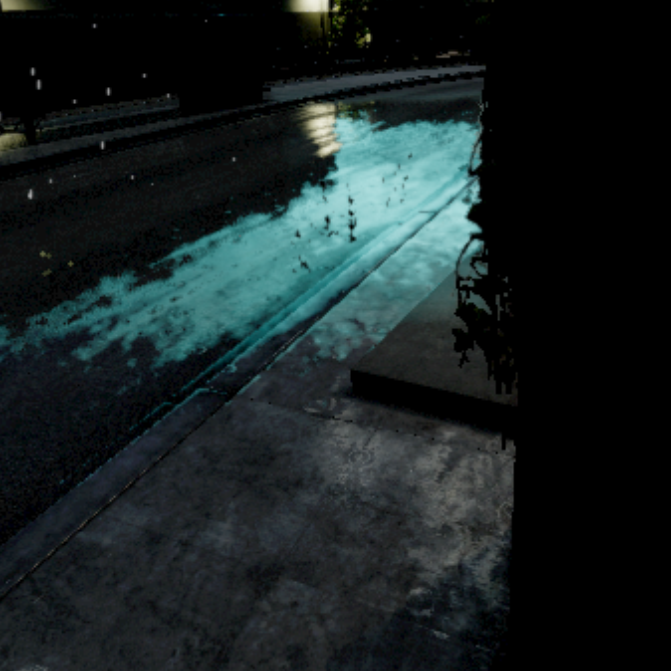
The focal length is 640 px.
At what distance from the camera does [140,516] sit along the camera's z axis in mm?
4113

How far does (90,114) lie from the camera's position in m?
27.5

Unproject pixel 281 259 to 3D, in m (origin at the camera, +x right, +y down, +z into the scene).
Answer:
(-0.76, -1.12, 8.99)

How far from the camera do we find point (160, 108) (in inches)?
1059

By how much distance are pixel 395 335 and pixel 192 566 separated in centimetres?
258

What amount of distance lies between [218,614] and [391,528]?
105 cm

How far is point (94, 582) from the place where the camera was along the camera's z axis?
12.1ft

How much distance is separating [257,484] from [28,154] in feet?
53.5

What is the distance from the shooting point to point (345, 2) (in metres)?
62.3

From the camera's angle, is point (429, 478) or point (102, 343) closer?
point (429, 478)

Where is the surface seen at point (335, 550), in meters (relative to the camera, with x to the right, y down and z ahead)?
(0.00, 1.17, 3.76)

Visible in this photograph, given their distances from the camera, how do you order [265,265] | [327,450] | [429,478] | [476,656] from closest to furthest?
[476,656]
[429,478]
[327,450]
[265,265]

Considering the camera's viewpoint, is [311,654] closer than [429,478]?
Yes

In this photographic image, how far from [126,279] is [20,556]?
17.4 ft

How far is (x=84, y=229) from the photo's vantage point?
1098 cm

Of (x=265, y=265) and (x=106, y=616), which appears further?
(x=265, y=265)

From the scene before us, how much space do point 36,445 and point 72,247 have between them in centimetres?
555

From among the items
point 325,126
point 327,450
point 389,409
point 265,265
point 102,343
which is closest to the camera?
point 327,450

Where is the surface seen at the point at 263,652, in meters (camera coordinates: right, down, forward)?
(-0.33, 1.46, 3.23)

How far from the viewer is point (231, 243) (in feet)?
32.1

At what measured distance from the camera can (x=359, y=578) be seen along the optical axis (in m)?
3.57

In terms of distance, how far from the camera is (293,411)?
198 inches

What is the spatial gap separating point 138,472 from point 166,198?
9374 millimetres
